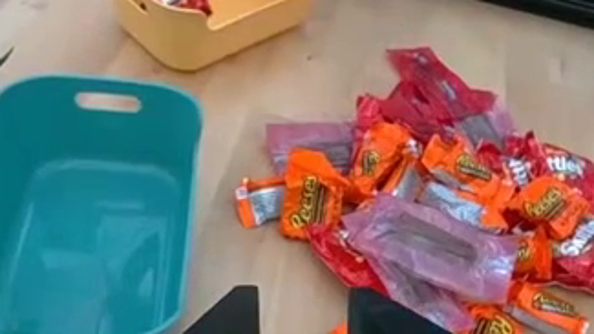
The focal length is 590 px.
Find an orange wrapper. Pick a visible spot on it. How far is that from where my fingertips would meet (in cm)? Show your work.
Where the fingertips would meet: at (314, 315), depth: about 11.0 cm
Orange wrapper: at (317, 185), depth: about 44.5 cm
Forward = object depth - fingertip depth = 44.5 - 11.0 = 33.5 cm
Right of the fingertips: about 3.3 cm
Down from the fingertips: about -3.9 cm
Distance = sqrt(forward^2 + right^2 + down^2) = sqrt(33.5^2 + 3.3^2 + (-3.9)^2) = 33.9 cm
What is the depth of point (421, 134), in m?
0.527
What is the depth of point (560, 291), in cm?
45.5
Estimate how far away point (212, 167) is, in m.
0.493
